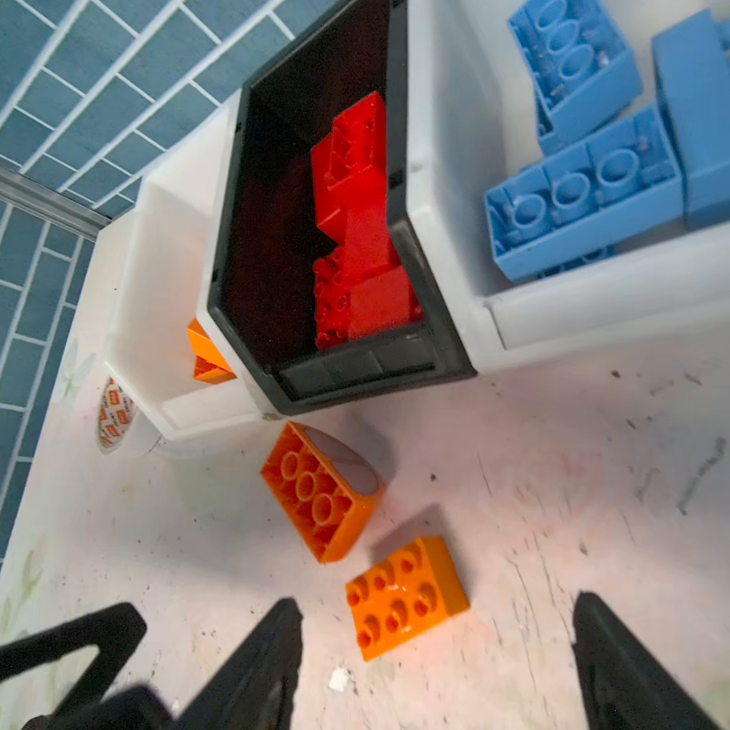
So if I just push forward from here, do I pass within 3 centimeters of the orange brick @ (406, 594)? No
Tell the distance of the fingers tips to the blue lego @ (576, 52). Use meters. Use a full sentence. Measured at the fingertips, my distance to the blue lego @ (576, 52) is 0.190 meters.
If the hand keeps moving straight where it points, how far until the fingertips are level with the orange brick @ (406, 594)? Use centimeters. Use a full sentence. The forward distance from the fingertips along the gripper's pointing direction to the orange brick @ (406, 594) is 5.7 centimeters.
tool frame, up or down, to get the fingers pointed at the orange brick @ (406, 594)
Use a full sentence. In the tool frame, pointing straight at the orange brick @ (406, 594) requires the gripper to move down.
